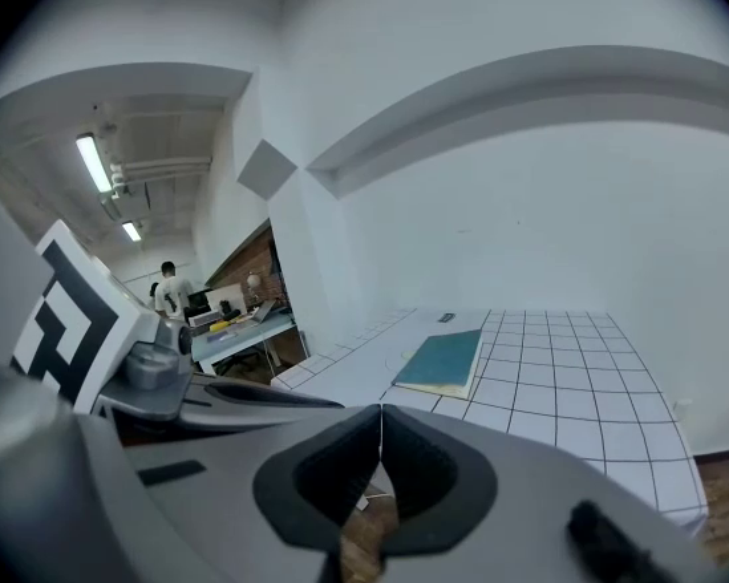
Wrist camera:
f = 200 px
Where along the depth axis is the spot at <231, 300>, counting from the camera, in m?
~1.689 meters
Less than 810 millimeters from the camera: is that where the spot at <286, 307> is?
no
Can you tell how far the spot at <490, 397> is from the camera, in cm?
~26.3 centimeters
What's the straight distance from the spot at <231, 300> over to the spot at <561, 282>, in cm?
~220.2 centimeters
